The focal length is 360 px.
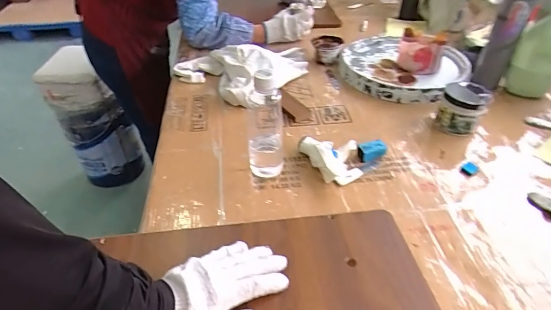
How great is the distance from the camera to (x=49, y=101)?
1336mm

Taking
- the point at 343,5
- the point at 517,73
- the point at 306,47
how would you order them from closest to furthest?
the point at 517,73, the point at 306,47, the point at 343,5

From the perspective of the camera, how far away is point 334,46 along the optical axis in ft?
2.81

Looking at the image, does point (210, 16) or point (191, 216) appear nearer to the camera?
point (191, 216)

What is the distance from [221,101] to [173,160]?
0.666 feet

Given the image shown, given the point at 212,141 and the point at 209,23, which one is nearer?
the point at 212,141

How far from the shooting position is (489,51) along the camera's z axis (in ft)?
2.41

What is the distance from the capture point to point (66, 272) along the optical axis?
11.19 inches

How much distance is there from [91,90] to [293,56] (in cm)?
84.9

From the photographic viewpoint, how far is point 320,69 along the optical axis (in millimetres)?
871

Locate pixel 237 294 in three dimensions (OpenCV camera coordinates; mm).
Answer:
(-43, 156, 402)

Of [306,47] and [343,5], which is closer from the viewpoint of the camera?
[306,47]

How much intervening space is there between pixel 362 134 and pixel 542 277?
0.34m

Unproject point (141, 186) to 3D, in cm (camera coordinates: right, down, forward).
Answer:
(-62.6, 14.6, 167.2)

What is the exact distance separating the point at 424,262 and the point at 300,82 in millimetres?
491

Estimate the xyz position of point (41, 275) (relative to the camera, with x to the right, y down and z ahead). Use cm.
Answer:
(-17.7, 9.1, 27.1)

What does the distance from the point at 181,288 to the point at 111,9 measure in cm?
86.4

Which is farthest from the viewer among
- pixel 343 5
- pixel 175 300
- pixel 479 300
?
pixel 343 5

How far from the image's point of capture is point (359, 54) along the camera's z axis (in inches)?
34.06

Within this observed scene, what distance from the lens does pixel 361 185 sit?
58.7cm

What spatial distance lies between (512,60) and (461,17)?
0.28 meters

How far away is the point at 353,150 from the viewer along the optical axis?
630 millimetres

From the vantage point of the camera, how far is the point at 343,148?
63.2cm
